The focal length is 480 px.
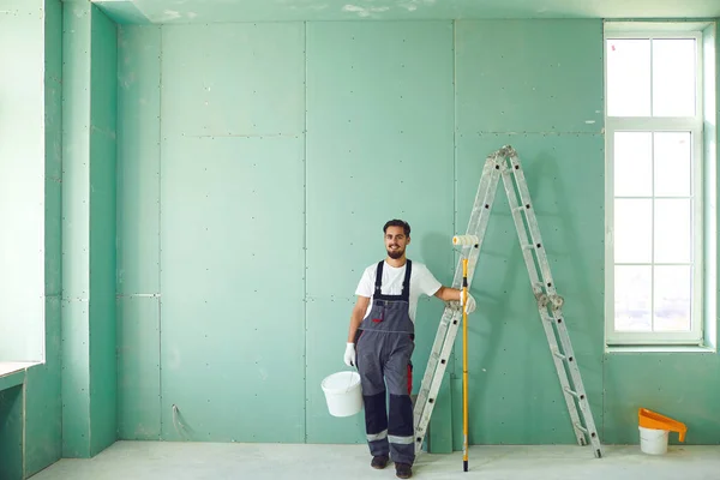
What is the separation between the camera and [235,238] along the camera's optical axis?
3.49 metres

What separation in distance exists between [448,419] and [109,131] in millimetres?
3112

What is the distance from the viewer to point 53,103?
313 cm

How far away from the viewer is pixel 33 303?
3035 mm

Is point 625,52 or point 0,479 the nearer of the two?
point 0,479

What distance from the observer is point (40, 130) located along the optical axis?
10.00 ft

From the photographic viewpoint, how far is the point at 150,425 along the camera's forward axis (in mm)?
3484

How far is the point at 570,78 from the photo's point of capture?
3.42 metres

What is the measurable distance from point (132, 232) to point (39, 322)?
0.83 m

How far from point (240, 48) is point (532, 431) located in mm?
3446

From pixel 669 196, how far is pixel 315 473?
3154 millimetres

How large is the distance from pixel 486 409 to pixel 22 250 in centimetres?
325

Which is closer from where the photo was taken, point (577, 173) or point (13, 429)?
point (13, 429)

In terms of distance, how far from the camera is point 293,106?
3467 mm

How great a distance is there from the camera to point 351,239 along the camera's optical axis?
11.3 ft

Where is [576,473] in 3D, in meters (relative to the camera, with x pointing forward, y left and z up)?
(2.93, -1.32, -1.43)

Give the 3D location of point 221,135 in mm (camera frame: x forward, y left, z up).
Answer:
(3498, 1011, 766)

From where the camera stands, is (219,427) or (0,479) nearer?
(0,479)

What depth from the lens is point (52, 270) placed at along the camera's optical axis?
10.2 feet

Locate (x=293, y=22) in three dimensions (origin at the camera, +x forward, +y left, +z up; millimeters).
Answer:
(3480, 483, 1580)

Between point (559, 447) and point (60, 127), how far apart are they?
158 inches
